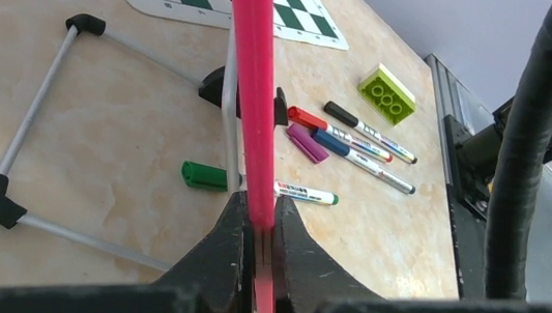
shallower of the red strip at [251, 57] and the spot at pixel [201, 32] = the red strip at [251, 57]
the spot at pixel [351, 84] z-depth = 53.1 centimetres
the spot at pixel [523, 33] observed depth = 81.0 centimetres
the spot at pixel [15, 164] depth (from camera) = 21.1 centimetres
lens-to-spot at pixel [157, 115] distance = 29.2 centimetres
